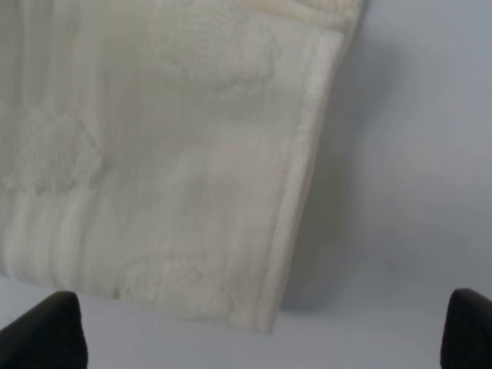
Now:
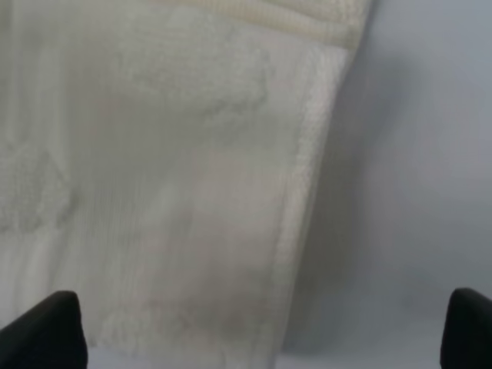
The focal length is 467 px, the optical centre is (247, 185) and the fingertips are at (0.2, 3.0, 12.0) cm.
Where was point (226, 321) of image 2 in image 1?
[234, 272]
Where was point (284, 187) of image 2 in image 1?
[286, 155]
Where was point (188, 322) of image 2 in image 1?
[201, 272]
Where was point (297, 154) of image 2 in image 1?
[298, 125]
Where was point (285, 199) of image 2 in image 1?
[288, 165]
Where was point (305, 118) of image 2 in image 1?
[306, 91]
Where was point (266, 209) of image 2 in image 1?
[271, 174]
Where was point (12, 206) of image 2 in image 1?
[50, 170]
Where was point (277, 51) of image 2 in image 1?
[283, 35]
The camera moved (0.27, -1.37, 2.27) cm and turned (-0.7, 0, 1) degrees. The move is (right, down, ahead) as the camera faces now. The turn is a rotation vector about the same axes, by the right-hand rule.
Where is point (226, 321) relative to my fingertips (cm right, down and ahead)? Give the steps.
In image 1: (234, 272)
Lens distortion: small
With the camera's turn undone = (234, 272) rotated by (0.7, 0, -1) degrees = (235, 266)
Parallax in y = 266 - 321 = -55 px
Pixels from centre = 266 - 185 = 81 px
Depth = (focal length * move down - pixels from centre * move ahead) / parallax = (467 * (-1.37) - 81 * 2.27) / (-55) = (-639.79 - 183.87) / (-55) = -823.66 / (-55) = 15.0 cm
Right of the camera = (x - centre x) * depth / focal length = (226 - 247) * 15.0 / 467 = -0.7 cm
Down from the camera = (y - centre y) * depth / focal length = (321 - 185) * 15.0 / 467 = 4.4 cm
From the fingertips = (right, down, depth) - fingertips = (-0.7, 4.4, 15.0) - (0.2, 3.0, 12.0) = (-0.9, 1.4, 3.0) cm
Between the fingers? no
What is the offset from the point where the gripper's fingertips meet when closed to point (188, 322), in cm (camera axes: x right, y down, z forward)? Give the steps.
In image 1: (201, 272)
Lens distortion: small
With the camera's turn undone = (201, 272) rotated by (0.7, 0, -1) degrees = (203, 267)
Parallax in y = 267 - 322 = -55 px
Pixels from centre = 267 - 185 = 82 px
Depth = (focal length * move down - pixels from centre * move ahead) / parallax = (467 * (-1.37) - 82 * 2.27) / (-55) = (-639.79 - 186.14) / (-55) = -825.93 / (-55) = 15.0 cm
Right of the camera = (x - centre x) * depth / focal length = (188 - 247) * 15.0 / 467 = -1.9 cm
Down from the camera = (y - centre y) * depth / focal length = (322 - 185) * 15.0 / 467 = 4.4 cm
From the fingertips = (right, down, depth) - fingertips = (-1.9, 4.4, 15.0) - (0.2, 3.0, 12.0) = (-2.1, 1.4, 3.0) cm
Between the fingers? no
